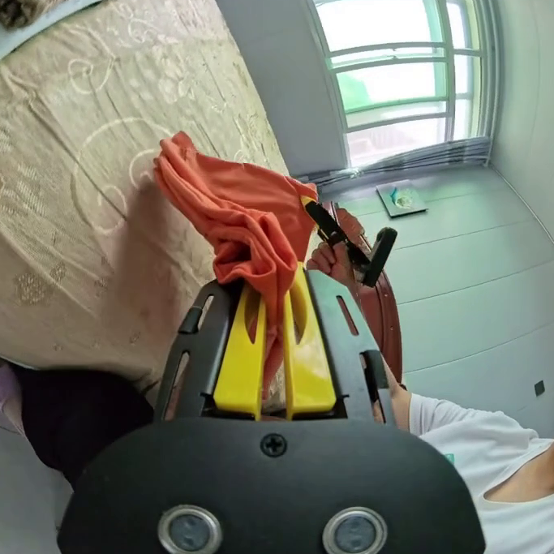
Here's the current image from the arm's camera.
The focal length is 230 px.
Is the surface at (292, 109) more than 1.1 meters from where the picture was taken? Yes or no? Yes.
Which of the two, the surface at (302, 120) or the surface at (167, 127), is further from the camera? surface at (302, 120)
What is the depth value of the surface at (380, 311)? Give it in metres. 1.99
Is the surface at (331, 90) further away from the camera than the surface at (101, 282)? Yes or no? Yes.
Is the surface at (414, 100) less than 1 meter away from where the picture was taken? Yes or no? No.
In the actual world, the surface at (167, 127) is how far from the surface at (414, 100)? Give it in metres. 3.30
